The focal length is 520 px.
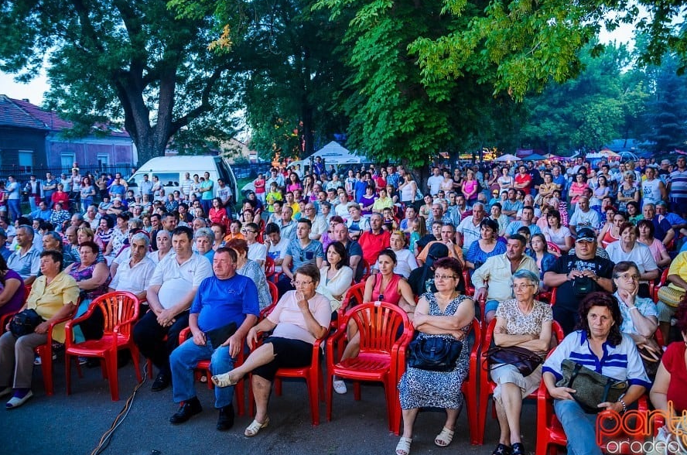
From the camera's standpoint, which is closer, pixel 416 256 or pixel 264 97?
pixel 416 256

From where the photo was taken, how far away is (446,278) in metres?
3.95

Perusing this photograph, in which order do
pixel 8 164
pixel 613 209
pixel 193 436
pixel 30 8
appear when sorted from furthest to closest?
pixel 8 164, pixel 30 8, pixel 613 209, pixel 193 436

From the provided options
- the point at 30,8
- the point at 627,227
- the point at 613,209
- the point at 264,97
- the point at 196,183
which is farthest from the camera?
the point at 264,97

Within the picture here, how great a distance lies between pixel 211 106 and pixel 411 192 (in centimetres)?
1299

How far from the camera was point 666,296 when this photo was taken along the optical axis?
5.07 meters

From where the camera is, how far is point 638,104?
49372mm

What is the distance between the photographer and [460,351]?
372 cm

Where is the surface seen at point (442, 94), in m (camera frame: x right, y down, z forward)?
(2.45, -3.27, 12.65)

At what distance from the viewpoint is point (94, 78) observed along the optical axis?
715 inches

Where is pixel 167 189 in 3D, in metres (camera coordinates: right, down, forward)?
(-4.97, -1.06, 14.65)

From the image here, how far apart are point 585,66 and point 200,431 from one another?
6.80 meters

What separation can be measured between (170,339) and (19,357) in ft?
4.12

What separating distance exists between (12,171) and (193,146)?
22.7 feet

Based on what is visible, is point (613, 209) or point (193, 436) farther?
point (613, 209)

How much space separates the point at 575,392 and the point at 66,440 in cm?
358

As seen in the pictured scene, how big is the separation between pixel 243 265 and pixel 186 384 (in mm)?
1475

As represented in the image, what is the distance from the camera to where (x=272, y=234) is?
7.18m

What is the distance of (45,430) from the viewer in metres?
4.01

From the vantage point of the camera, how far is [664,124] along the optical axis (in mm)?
38251

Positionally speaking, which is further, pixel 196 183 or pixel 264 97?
pixel 264 97

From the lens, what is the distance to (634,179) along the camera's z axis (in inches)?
416

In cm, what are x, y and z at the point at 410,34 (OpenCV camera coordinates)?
(168, -483, 1284)
